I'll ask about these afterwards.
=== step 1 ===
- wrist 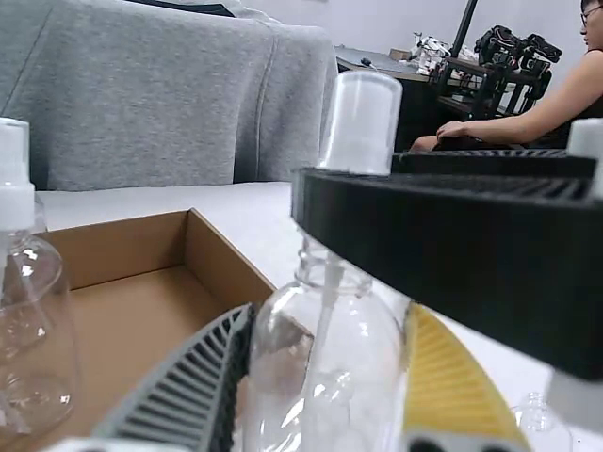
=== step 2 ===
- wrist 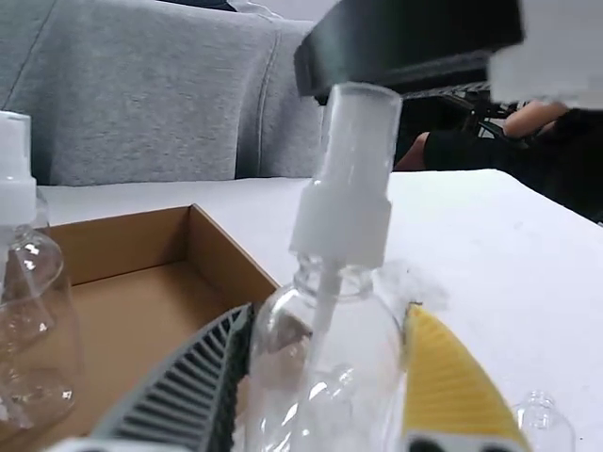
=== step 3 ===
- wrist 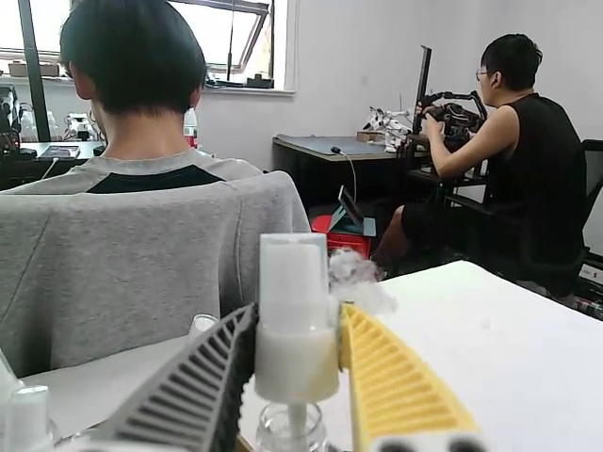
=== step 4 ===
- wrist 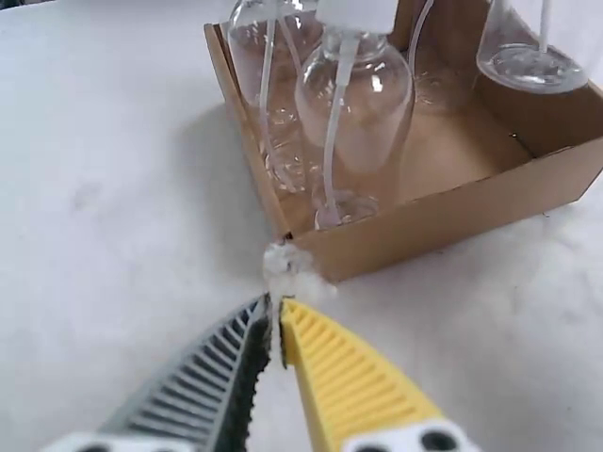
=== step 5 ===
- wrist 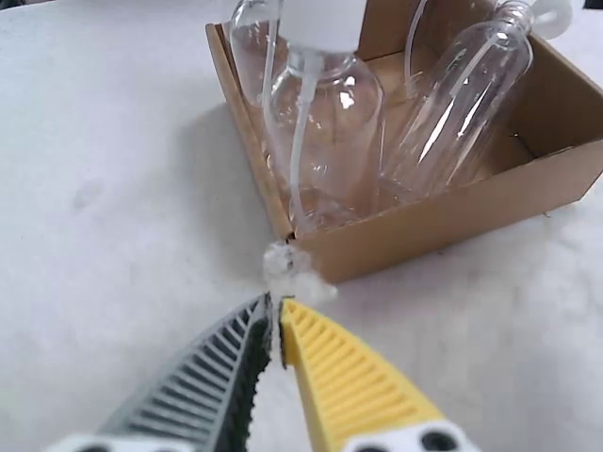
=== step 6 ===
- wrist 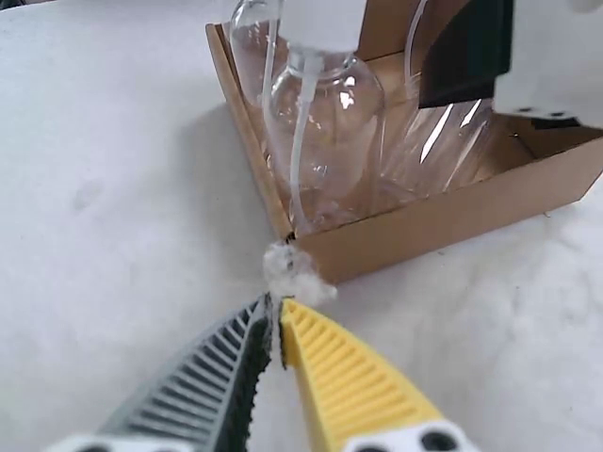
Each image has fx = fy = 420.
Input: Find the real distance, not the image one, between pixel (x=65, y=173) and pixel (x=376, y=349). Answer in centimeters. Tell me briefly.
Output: Roughly 20.7 centimetres.
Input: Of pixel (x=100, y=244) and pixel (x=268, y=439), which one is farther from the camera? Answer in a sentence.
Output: It would be pixel (x=100, y=244).
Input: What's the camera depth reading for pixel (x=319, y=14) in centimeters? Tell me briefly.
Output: Roughly 11.9 centimetres from the viewpoint.
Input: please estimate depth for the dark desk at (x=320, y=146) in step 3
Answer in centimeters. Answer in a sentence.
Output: The dark desk at (x=320, y=146) in step 3 sits about 220.3 centimetres away.
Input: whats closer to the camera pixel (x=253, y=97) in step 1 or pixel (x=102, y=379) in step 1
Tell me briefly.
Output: Pixel (x=102, y=379) in step 1.
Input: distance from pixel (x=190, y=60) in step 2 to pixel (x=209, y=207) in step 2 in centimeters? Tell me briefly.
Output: Straight line: 14.2 centimetres.
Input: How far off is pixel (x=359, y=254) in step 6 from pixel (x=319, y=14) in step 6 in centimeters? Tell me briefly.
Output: roughly 10.0 centimetres
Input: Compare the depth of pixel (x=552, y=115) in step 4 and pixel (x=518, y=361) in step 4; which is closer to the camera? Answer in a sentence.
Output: That's pixel (x=518, y=361) in step 4.
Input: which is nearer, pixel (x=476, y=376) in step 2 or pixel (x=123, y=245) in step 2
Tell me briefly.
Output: Pixel (x=476, y=376) in step 2.
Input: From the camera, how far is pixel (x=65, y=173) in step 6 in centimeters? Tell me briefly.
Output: About 25.7 centimetres.
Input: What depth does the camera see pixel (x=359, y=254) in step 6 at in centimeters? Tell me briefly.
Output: Roughly 18.6 centimetres.
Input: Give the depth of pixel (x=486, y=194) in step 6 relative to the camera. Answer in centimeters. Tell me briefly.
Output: About 18.1 centimetres from the camera.
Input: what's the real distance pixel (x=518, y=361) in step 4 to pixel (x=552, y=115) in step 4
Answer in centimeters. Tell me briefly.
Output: Close to 11.8 centimetres.
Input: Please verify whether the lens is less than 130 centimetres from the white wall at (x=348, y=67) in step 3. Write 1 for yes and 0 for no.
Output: 0
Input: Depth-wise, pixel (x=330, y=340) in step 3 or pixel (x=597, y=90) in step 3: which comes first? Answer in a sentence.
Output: It looks like pixel (x=330, y=340) in step 3 is nearer.
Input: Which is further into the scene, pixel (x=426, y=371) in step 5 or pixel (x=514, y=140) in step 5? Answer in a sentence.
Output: Pixel (x=514, y=140) in step 5 is further.
